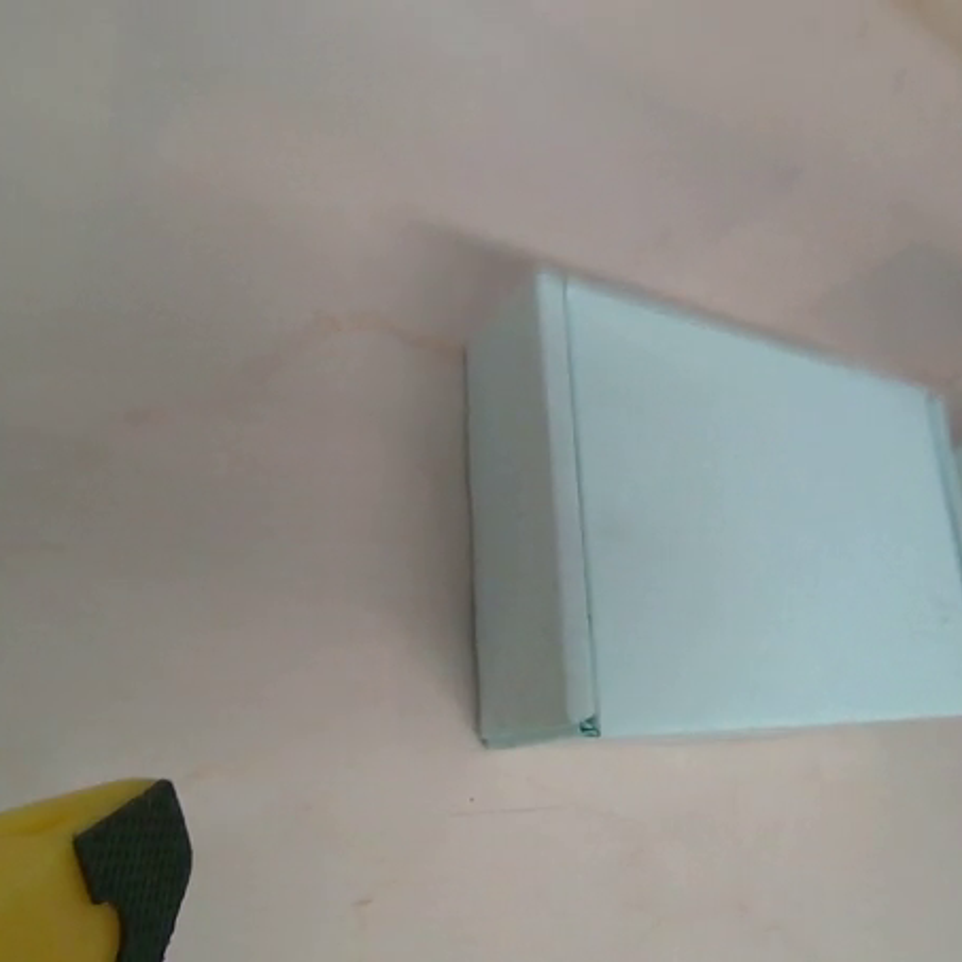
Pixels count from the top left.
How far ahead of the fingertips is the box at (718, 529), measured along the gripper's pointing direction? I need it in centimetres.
about 10.5 cm
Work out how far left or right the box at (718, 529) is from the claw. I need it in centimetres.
right: 2.9 cm
